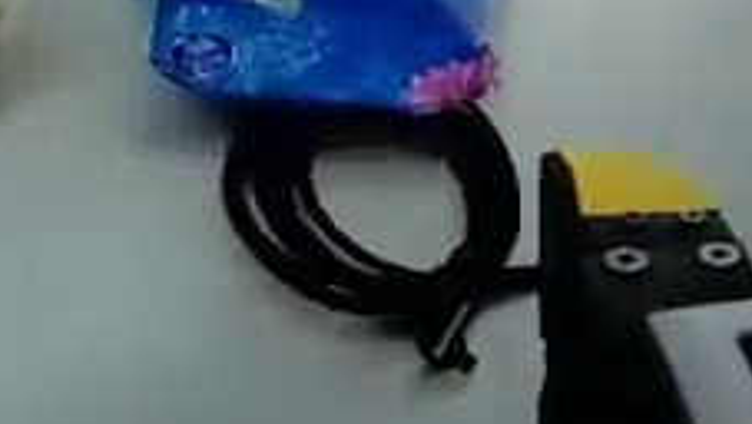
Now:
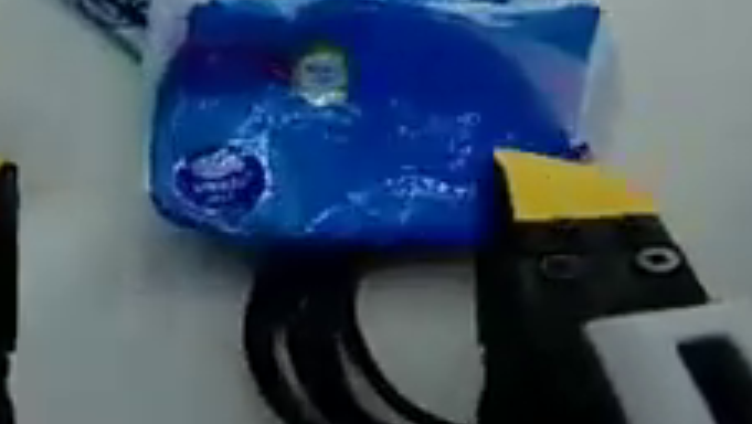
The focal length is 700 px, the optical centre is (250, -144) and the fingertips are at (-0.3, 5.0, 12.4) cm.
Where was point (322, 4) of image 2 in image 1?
out of view
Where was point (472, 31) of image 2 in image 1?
out of view
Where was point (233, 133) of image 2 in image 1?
[213, 28]
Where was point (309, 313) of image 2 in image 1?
[273, 164]
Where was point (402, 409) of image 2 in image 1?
[351, 251]
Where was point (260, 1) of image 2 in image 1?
out of view
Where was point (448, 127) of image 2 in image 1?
[379, 31]
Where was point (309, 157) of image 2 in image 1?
[271, 44]
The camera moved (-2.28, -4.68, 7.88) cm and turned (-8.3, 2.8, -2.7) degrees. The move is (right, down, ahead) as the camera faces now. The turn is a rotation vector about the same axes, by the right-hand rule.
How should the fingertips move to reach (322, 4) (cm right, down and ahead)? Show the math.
Match in image 1: out of view, so can't triangulate
Depth ≈ 18.5 cm
Right of the camera = (x - centre x) · depth / focal length = (322 - 250) · 18.5 / 700 = 1.9 cm
Down from the camera = (y - centre y) · depth / focal length = (4 - (-144)) · 18.5 / 700 = 3.9 cm
From the fingertips = (right, down, depth) - fingertips = (1.9, 3.9, 18.5) - (-0.3, 5.0, 12.4) = (2.2, -1.1, 6.1) cm
Is that point where the fingertips would close? no
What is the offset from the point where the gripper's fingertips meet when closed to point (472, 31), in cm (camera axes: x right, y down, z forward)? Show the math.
Match in image 1: out of view, so can't triangulate
Depth ≈ 19.6 cm
Right of the camera ≈ 6.6 cm
Down from the camera ≈ 5.2 cm
From the fingertips = (right, down, depth) - fingertips = (6.6, 5.2, 19.6) - (-0.3, 5.0, 12.4) = (6.9, 0.2, 7.2) cm
Is that point where the fingertips would close? no
